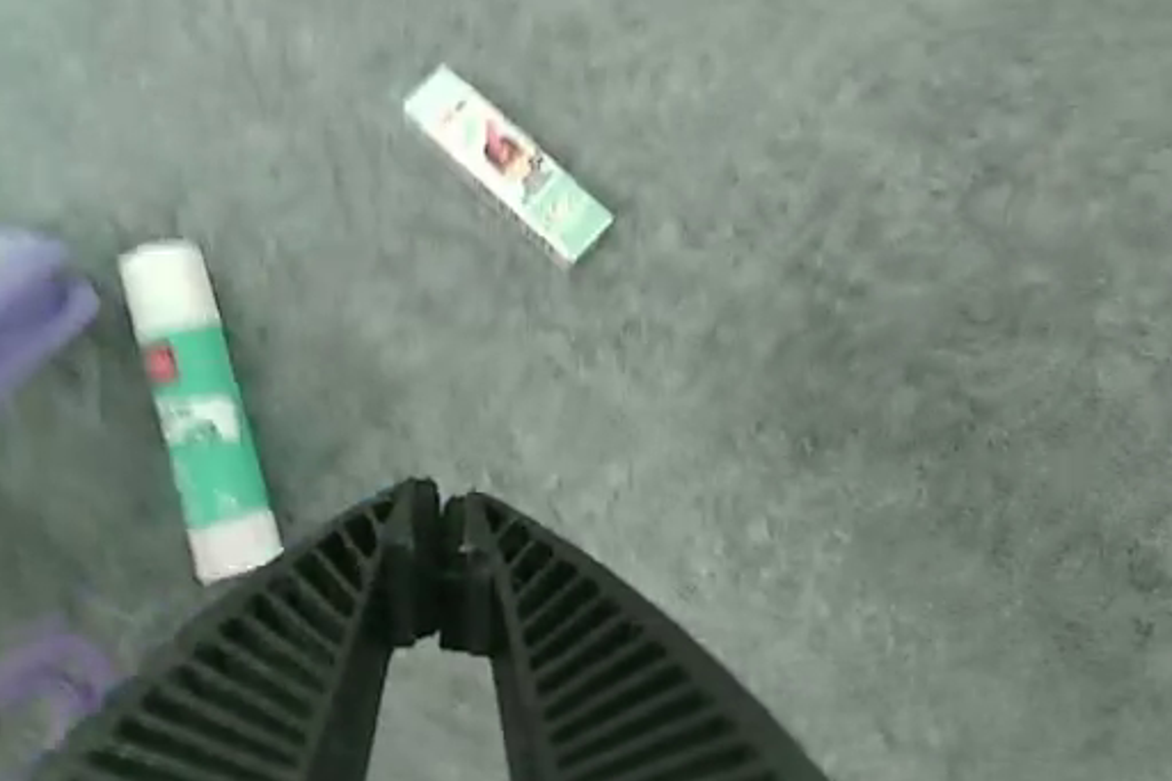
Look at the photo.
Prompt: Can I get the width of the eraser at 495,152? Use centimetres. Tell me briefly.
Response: Something like 2 cm.

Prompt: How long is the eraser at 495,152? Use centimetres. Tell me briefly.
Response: Best guess, 6 cm.

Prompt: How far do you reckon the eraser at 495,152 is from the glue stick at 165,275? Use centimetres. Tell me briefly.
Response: approx 9 cm

